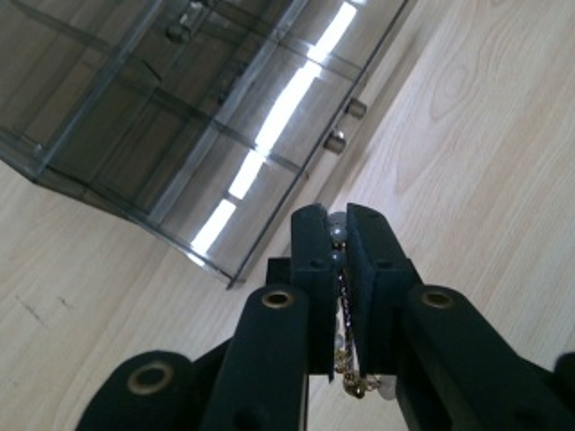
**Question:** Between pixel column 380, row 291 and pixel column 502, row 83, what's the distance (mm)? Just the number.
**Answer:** 237

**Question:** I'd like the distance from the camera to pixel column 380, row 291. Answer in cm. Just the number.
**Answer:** 7.7

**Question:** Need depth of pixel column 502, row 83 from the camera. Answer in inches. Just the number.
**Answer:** 9.9

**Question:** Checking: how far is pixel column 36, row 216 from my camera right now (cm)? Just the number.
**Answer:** 30.9

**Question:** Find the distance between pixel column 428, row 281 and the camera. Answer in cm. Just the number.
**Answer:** 23.1

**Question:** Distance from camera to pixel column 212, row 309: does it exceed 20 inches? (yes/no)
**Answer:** no

